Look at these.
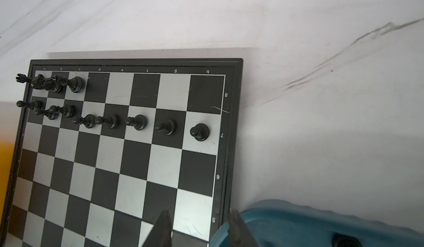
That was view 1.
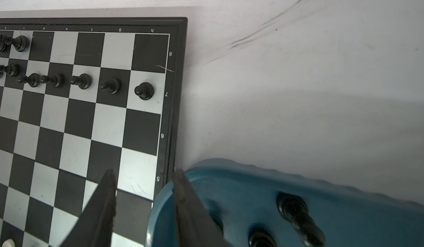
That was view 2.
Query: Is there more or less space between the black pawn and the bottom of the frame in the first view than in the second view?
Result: less
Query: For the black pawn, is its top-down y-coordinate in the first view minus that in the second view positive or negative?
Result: positive
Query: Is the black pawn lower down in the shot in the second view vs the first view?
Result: no
